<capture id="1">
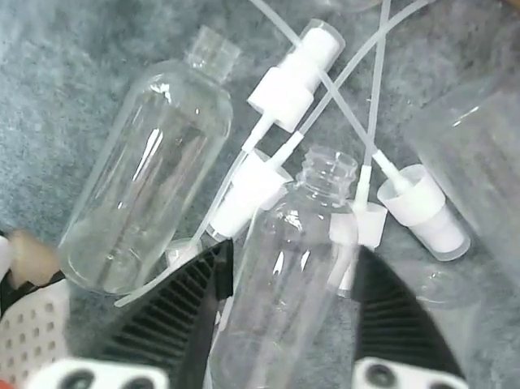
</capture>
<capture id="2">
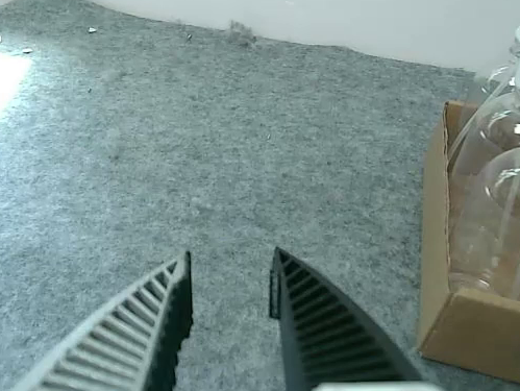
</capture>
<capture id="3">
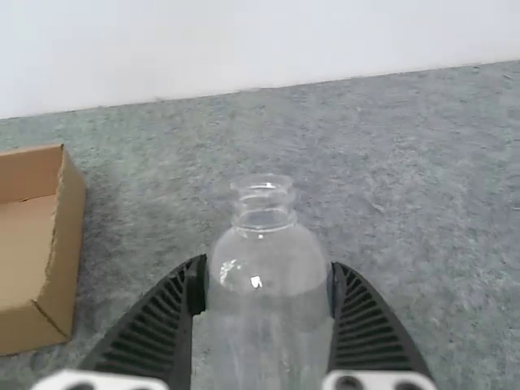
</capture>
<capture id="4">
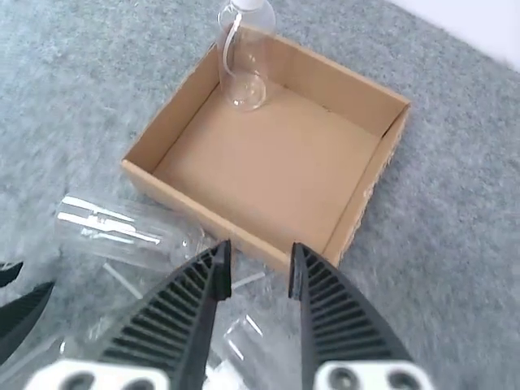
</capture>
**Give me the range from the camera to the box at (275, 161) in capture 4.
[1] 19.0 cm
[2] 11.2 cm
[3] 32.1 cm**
3

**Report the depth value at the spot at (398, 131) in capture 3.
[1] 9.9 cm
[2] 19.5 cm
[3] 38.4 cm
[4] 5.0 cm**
3

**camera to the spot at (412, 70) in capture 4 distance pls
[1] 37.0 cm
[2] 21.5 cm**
1

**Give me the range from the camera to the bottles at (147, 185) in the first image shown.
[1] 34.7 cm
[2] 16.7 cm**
2

